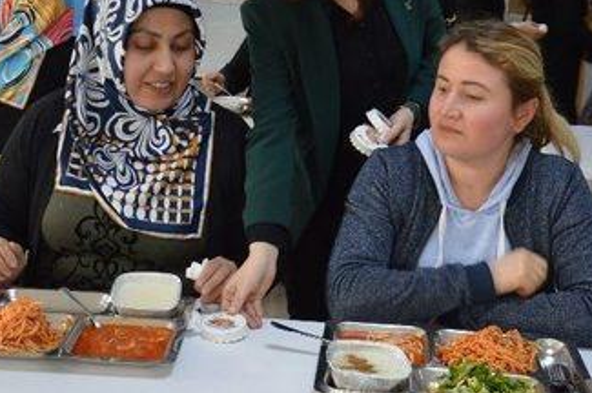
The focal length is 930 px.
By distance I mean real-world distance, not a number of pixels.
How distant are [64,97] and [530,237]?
107 centimetres

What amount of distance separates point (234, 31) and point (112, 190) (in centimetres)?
468

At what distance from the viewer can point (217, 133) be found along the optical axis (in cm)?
213

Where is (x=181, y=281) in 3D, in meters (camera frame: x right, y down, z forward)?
(-0.23, 0.17, 1.85)

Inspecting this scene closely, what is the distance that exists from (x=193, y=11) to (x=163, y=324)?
73 cm

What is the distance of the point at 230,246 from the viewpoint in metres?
2.13

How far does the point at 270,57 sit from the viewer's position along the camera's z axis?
2101 millimetres

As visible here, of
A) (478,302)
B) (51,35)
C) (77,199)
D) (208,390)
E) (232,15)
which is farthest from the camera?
(232,15)

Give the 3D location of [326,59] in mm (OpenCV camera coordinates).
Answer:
(70, -311, 2079)

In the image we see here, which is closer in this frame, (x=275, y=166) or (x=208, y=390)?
(x=208, y=390)

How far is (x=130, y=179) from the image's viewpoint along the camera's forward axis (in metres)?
2.04

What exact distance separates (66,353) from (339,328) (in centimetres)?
47

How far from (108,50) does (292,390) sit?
894 millimetres

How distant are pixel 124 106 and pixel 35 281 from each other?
43 centimetres

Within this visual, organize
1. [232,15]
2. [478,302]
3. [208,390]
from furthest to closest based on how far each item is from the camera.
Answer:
[232,15]
[478,302]
[208,390]

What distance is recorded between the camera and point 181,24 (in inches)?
78.8

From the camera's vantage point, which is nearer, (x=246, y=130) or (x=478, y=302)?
(x=478, y=302)

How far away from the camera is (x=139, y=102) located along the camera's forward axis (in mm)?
2043

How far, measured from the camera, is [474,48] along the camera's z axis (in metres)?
1.87

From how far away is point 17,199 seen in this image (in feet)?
6.89

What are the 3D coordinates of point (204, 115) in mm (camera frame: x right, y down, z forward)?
(-208, -186, 2123)

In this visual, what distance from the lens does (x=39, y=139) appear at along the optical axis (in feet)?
6.85

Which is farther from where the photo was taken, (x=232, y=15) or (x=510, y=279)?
(x=232, y=15)
